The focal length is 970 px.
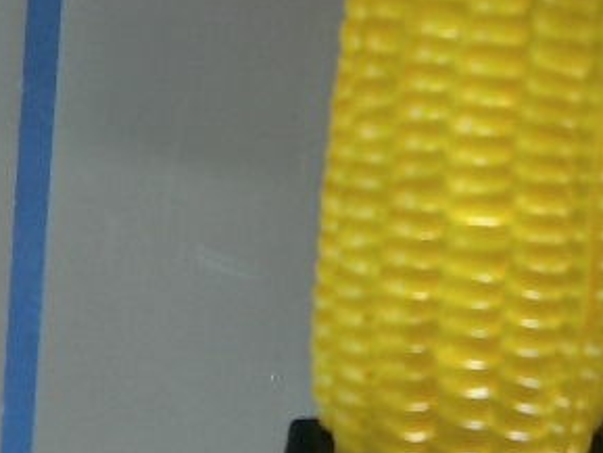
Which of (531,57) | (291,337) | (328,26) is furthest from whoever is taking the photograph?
(291,337)

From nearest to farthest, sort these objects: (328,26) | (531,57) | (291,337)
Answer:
(531,57) < (328,26) < (291,337)

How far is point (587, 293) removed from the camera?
0.13m

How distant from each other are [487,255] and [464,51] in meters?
0.03

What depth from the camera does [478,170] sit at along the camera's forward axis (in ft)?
0.41

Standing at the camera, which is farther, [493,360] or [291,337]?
[291,337]

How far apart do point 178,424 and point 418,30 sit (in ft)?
0.61

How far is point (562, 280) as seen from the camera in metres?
0.13

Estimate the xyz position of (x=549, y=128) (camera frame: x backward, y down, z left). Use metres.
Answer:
(-0.125, -0.013, -0.033)

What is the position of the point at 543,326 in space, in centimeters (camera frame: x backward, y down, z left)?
(-12.9, 1.3, -3.2)

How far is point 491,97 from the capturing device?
125mm

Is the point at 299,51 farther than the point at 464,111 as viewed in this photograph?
Yes

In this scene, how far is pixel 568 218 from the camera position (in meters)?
0.13

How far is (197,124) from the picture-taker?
0.26 meters

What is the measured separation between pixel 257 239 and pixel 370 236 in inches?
5.32

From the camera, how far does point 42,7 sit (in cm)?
26.1

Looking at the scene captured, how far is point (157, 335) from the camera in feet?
0.92

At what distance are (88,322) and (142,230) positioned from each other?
1.25 inches

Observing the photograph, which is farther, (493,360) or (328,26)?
(328,26)

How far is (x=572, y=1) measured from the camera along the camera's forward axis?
123mm

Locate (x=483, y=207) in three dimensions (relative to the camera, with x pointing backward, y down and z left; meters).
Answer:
(-0.127, -0.002, -0.024)

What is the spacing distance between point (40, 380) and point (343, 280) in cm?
17.5
